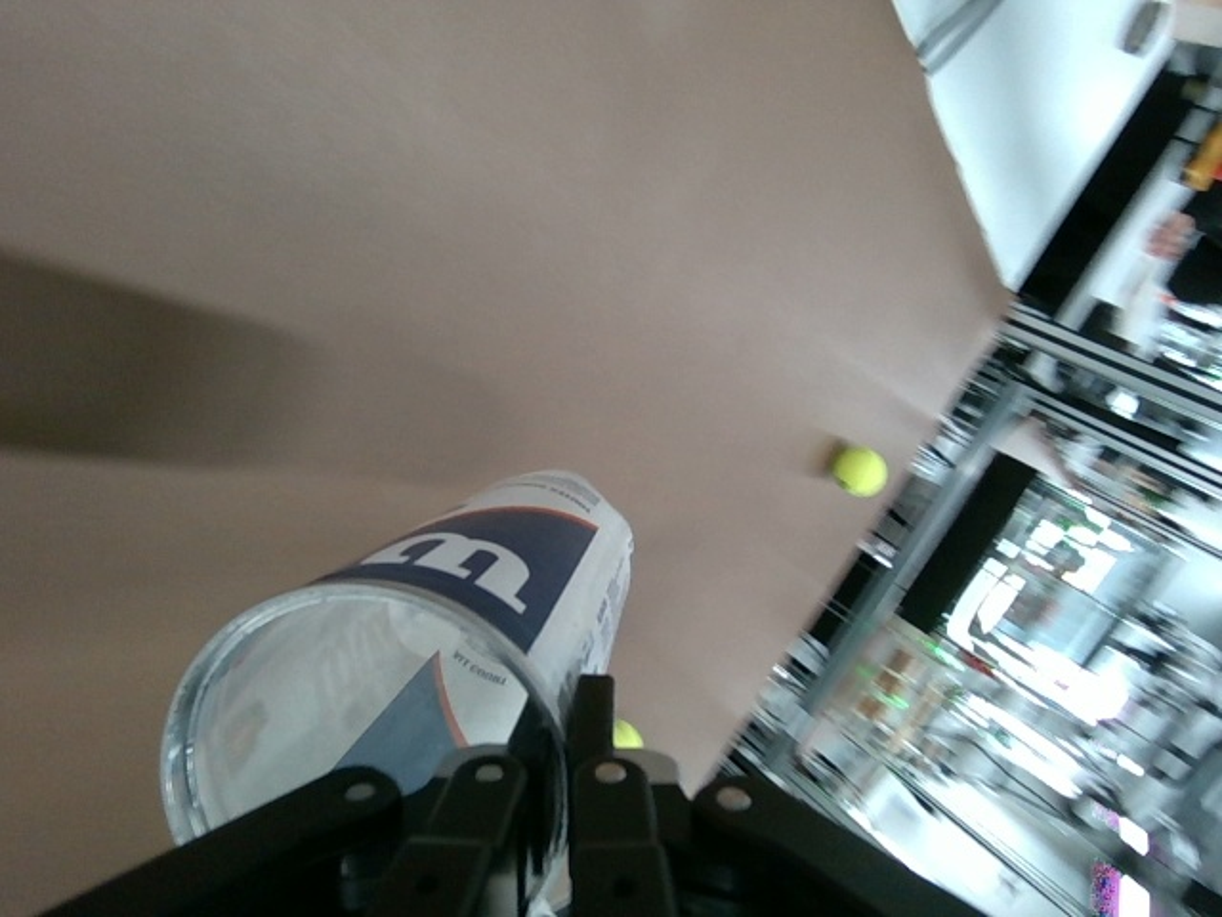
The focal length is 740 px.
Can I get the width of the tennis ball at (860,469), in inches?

2.9 inches

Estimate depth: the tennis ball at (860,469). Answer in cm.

100.8 centimeters

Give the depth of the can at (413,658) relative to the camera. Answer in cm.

21.5 centimeters

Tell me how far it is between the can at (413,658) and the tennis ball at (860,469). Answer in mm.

886 millimeters

